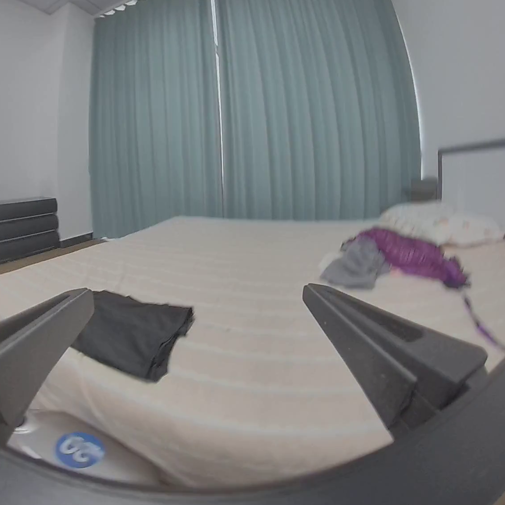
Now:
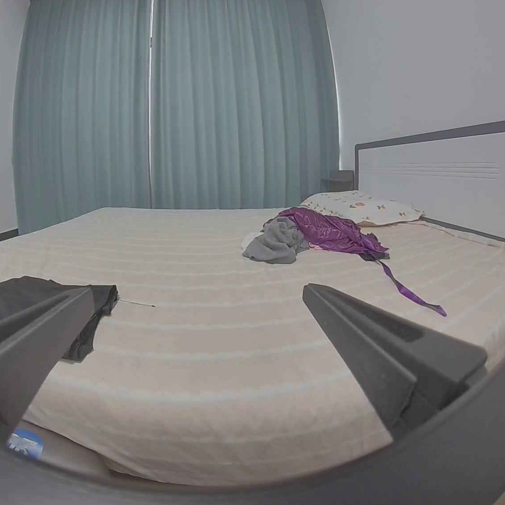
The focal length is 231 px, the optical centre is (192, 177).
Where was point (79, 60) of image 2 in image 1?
[148, 73]
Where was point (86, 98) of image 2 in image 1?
[158, 110]
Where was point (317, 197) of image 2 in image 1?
[398, 209]
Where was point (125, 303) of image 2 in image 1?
[201, 324]
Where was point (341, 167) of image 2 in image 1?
[423, 175]
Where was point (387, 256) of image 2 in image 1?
[469, 284]
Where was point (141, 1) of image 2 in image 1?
[202, 9]
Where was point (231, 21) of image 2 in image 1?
[296, 20]
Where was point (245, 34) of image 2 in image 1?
[313, 33]
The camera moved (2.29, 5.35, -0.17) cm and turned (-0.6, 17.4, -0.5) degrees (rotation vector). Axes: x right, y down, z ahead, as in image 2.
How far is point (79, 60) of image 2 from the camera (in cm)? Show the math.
Same point in image 1: (148, 73)
Lens distortion: too large to triangulate
Depth ~ 204.8 cm
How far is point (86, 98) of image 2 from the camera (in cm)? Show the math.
Same point in image 1: (158, 110)
Lens distortion: too large to triangulate
Depth ~ 205.0 cm
